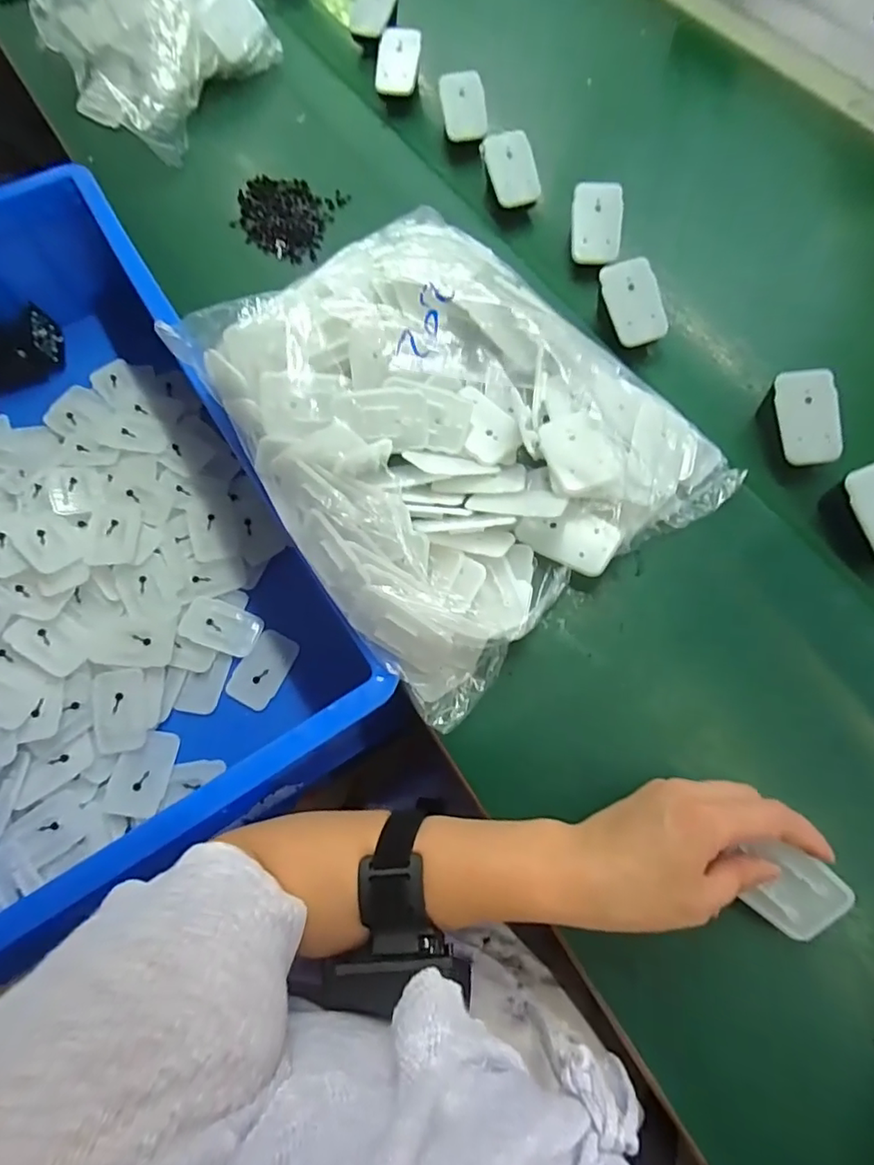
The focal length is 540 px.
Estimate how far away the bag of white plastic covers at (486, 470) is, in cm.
40.1
